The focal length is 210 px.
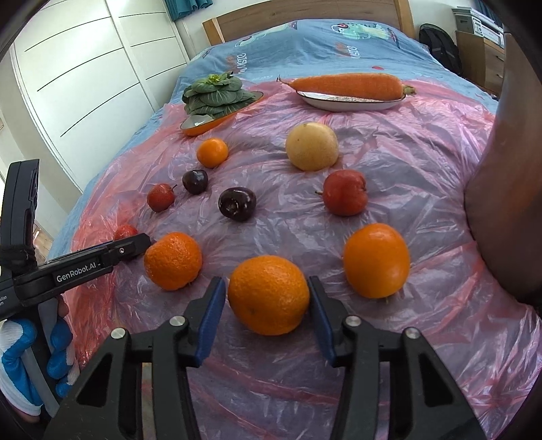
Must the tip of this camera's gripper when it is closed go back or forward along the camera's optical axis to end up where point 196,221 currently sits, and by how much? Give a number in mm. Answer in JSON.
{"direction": "forward", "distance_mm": 48}

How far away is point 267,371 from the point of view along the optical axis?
90mm

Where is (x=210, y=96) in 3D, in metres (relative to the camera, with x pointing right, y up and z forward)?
(-0.093, 0.224, 0.300)

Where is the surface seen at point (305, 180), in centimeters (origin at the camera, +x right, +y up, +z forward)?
(3.4, 3.9, 17.0)

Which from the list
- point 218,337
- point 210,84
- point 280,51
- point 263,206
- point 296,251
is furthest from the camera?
point 280,51

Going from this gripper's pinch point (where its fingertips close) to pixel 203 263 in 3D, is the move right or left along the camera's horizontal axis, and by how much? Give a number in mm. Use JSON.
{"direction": "left", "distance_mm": 47}

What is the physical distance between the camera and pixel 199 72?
83.1 centimetres

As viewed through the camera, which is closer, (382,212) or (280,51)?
(382,212)

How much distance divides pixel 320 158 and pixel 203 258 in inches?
5.01

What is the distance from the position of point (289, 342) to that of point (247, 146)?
0.21m

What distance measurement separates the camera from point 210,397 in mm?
85

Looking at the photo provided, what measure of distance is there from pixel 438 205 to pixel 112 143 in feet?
4.05

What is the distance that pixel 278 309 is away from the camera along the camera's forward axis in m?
0.09

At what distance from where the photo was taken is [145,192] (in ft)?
0.77

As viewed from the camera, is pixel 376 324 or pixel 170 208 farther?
pixel 170 208

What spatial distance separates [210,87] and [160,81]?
1.25 m

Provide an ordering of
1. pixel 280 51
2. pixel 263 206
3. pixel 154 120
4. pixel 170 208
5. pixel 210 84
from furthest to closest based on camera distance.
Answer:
1. pixel 280 51
2. pixel 154 120
3. pixel 210 84
4. pixel 170 208
5. pixel 263 206

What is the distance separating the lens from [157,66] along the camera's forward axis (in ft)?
3.21

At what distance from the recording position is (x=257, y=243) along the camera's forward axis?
0.14 metres

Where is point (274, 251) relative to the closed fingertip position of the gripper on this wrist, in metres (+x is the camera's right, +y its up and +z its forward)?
(0.005, 0.020, 0.007)

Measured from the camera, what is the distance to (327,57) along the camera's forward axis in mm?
624

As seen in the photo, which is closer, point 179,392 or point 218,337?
point 179,392

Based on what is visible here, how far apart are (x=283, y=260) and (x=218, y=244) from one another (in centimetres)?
6.6

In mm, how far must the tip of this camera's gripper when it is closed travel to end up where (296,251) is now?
29

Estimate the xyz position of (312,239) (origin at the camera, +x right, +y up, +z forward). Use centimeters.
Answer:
(3.1, -0.8, 13.4)

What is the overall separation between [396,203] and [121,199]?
313mm

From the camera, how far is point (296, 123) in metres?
0.24
